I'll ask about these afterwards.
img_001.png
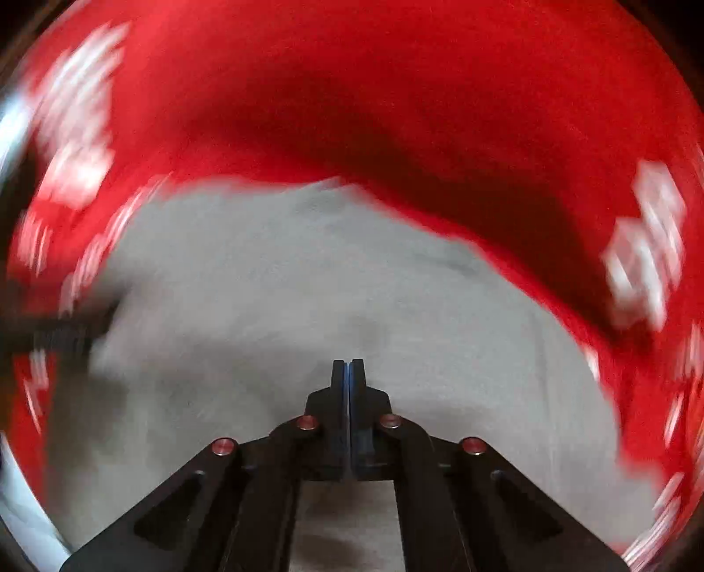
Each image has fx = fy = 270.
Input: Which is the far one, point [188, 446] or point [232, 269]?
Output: Point [232, 269]
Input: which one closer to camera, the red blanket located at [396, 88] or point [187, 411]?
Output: Point [187, 411]
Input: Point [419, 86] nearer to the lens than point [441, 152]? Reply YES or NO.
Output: YES
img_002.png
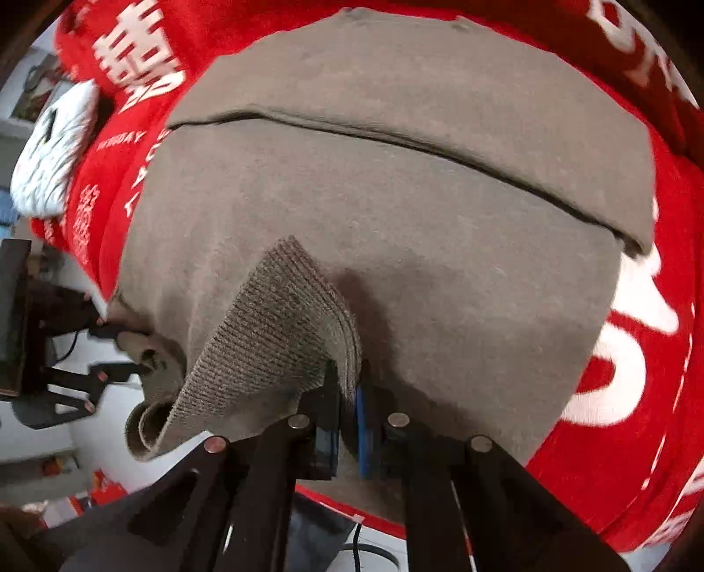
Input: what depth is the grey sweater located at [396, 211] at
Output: 139 mm
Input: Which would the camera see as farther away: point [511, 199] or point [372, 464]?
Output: Point [511, 199]
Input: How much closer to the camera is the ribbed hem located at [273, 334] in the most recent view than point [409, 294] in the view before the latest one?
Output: 69 mm
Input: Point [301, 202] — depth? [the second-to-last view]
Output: 211 mm
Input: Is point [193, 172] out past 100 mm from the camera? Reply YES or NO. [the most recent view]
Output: YES
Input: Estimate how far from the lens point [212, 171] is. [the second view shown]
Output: 188 mm
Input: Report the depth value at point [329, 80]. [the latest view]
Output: 169 mm
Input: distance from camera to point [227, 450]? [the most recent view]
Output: 65 mm
